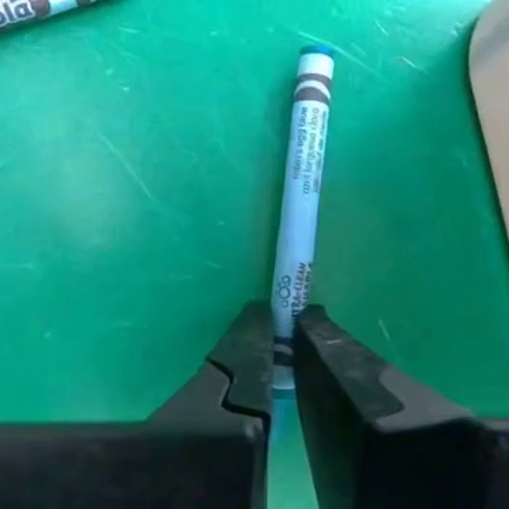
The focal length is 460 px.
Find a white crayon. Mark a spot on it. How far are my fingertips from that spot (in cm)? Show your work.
Where the fingertips would meet: at (293, 328), depth ≈ 10.9 cm
White crayon: at (316, 61), depth ≈ 10.8 cm
Ahead = object depth - fingertip depth = 10.8 - 10.9 = -0.1 cm
Right of the fingertips ≈ 0.5 cm
Down from the fingertips ≈ -6.3 cm
Total distance = √(ahead² + right² + down²) = √((-0.1)² + 0.5² + (-6.3)²) = 6.3 cm
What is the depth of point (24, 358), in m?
0.102
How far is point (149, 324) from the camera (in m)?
0.106
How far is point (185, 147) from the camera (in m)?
0.109
